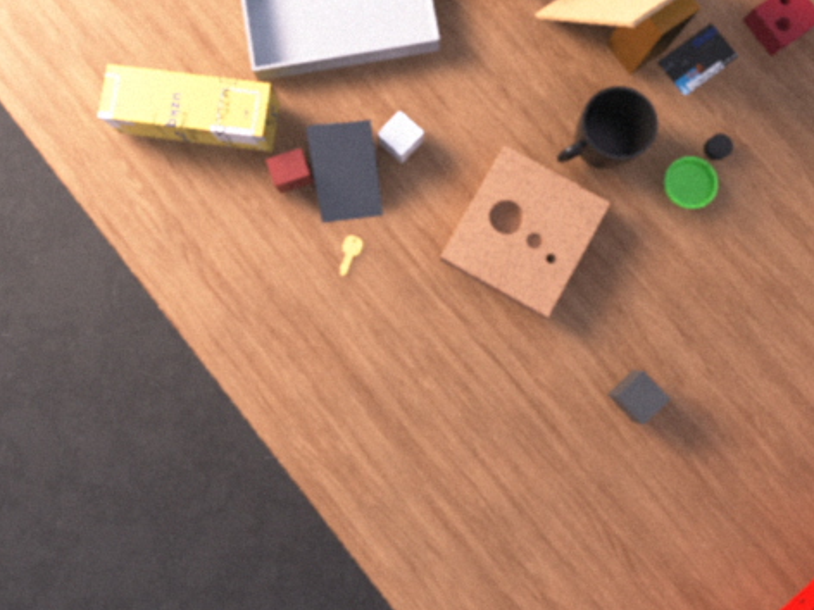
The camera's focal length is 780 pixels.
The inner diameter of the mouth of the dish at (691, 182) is 5.6 cm.
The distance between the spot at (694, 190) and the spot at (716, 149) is 5.5 cm.
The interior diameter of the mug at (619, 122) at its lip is 7.8 cm.
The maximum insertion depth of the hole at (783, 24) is 1.4 cm.
